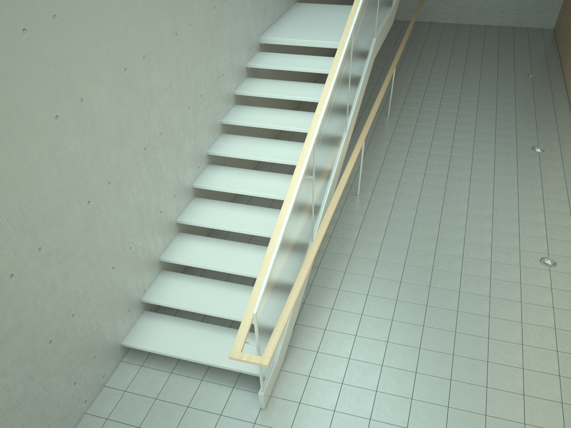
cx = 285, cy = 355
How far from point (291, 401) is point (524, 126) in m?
6.79

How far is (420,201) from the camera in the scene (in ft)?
21.3

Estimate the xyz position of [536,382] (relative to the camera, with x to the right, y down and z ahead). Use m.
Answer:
(2.33, 0.25, 4.40)

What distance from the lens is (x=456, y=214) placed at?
6246 mm

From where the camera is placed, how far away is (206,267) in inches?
193

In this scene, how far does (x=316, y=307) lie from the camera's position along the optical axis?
5.15m

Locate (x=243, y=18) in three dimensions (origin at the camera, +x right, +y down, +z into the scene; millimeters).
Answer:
(-513, -4106, 5767)

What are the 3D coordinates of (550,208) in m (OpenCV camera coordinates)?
(3.52, -1.95, 6.29)

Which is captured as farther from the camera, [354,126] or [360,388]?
[354,126]

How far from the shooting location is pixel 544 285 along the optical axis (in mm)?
5288

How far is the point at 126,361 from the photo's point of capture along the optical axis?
4700mm

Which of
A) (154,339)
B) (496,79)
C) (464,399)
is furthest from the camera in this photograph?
(496,79)

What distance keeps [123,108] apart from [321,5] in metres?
5.11

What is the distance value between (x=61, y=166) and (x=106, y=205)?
59cm

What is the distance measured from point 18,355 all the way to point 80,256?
0.94 meters

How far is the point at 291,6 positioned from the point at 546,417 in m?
7.06

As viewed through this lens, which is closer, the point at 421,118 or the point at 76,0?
the point at 76,0

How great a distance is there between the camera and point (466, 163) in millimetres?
7138

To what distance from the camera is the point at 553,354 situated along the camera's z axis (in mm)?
4621

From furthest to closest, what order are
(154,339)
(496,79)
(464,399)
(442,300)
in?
(496,79) > (442,300) > (154,339) > (464,399)

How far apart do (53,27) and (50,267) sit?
157cm

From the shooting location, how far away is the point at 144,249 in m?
4.71

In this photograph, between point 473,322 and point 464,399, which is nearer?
point 464,399
